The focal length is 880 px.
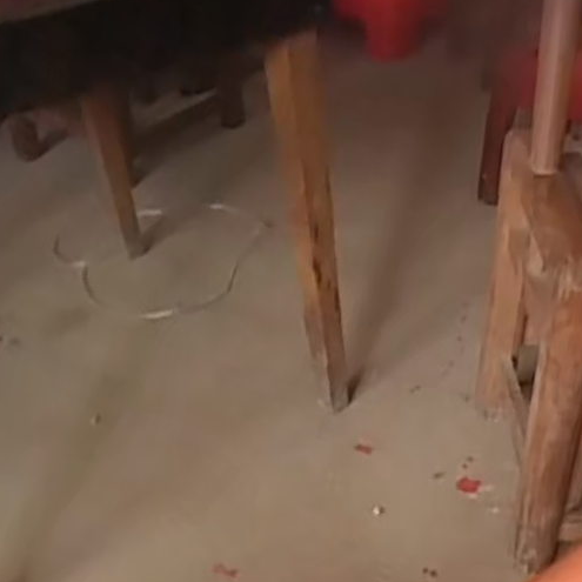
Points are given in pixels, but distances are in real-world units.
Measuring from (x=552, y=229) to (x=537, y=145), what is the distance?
0.712 ft

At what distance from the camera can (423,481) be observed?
1.174m

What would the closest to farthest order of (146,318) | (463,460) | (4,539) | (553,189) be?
(553,189) → (4,539) → (463,460) → (146,318)

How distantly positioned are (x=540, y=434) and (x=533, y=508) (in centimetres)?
11.0

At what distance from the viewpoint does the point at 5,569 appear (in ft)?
3.433

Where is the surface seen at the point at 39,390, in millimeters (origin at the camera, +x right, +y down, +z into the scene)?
(-372, 153, 1330)

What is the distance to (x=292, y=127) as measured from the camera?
100.6 centimetres

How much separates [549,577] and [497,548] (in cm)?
73.9

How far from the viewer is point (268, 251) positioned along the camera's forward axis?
1.622 meters

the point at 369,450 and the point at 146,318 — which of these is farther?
the point at 146,318

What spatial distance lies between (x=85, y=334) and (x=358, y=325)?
0.514m

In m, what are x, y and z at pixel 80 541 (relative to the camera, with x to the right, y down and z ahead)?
(-0.260, 0.314, 1.088)

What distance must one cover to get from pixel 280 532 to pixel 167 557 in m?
0.144

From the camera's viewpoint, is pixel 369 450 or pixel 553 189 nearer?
pixel 553 189

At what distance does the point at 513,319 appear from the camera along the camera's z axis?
3.779 ft

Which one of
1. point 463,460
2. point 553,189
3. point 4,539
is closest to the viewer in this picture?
point 553,189

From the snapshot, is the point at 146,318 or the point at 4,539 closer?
the point at 4,539

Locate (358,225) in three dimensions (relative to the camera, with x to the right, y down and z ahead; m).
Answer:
(0.128, -0.118, 1.655)

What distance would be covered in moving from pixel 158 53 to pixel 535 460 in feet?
1.883

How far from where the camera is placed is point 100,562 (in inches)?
41.07

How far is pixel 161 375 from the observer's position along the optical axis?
1.369m

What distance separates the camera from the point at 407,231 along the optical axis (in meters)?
1.668

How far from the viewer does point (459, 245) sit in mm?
1675
